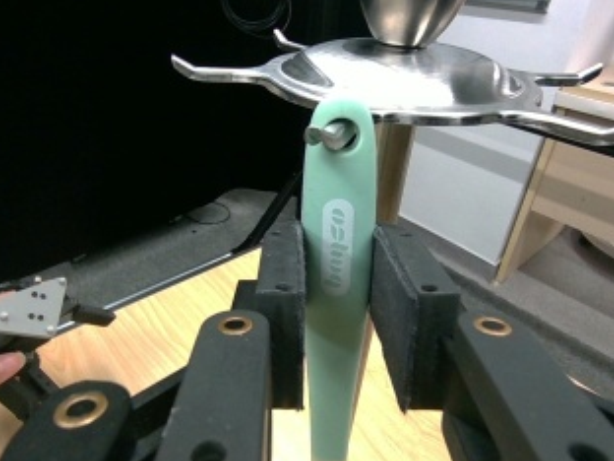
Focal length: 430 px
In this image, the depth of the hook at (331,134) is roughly 3.5 inches.
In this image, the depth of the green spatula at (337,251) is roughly 4.0 inches.
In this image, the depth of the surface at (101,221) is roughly 58.5 inches.
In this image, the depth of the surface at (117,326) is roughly 21.9 inches.
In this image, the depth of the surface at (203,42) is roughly 57.6 inches.
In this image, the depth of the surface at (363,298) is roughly 4.3 inches.
